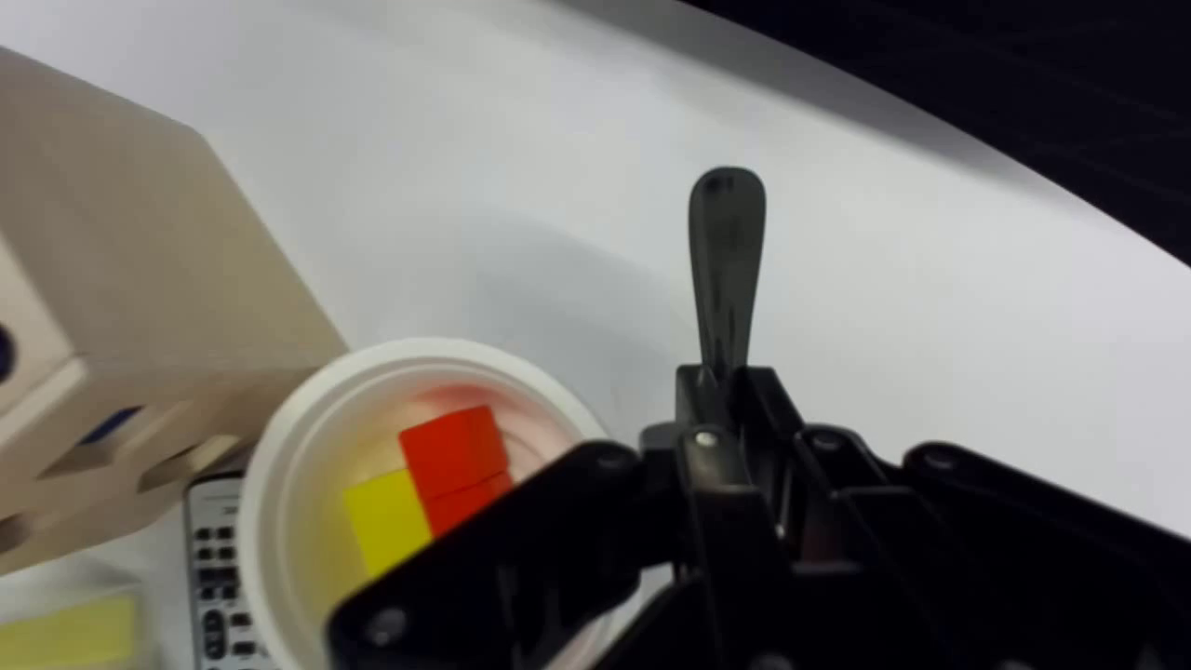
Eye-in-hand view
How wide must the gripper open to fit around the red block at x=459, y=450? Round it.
4 cm

